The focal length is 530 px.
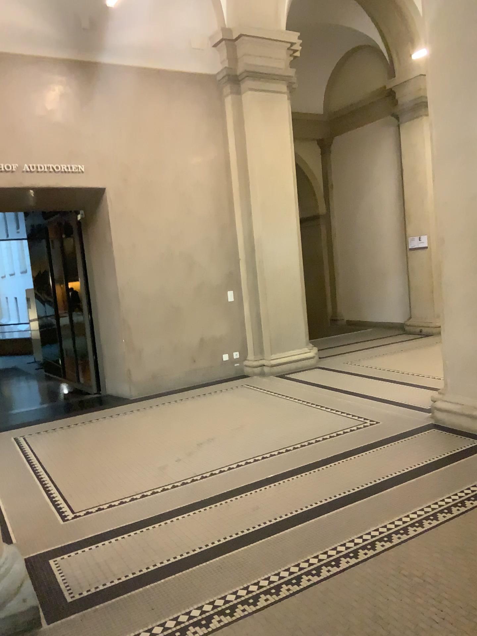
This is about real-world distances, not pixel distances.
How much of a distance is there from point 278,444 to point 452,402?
1.55m

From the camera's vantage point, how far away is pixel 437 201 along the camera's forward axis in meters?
4.64

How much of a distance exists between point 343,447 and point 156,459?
60.9 inches

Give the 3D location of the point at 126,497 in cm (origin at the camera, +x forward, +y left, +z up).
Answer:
(375, 78, -131)

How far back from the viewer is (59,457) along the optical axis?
465 cm

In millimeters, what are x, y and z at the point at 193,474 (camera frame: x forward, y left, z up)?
(4055, 334, -1251)

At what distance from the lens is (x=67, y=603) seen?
99.6 inches

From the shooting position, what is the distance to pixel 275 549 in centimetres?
288

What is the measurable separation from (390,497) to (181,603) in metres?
1.52

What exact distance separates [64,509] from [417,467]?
8.08 feet

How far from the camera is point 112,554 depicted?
9.78 feet

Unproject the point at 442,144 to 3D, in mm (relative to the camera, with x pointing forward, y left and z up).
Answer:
(4477, -1731, 1410)

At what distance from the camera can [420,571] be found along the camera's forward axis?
257cm

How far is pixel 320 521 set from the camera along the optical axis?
10.3ft

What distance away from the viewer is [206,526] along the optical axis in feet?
10.5

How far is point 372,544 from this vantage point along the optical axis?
283 centimetres
